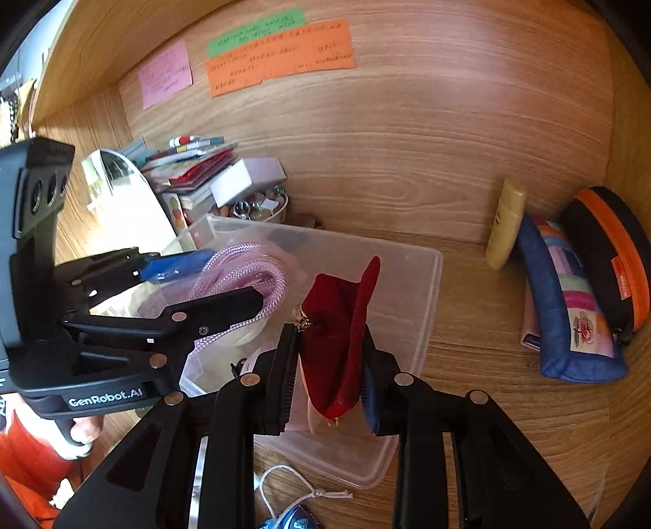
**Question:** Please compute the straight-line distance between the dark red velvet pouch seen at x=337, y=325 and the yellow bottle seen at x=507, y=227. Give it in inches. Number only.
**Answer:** 8.6

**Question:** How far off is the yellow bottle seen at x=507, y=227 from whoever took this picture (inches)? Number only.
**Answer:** 8.2

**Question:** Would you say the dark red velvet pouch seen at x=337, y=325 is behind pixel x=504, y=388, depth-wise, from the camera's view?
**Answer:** No.

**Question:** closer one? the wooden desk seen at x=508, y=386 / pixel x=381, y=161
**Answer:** wooden desk seen at x=508, y=386

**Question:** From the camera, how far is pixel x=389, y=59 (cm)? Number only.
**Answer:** 18.5

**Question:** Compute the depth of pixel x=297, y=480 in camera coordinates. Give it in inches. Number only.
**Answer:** 5.2

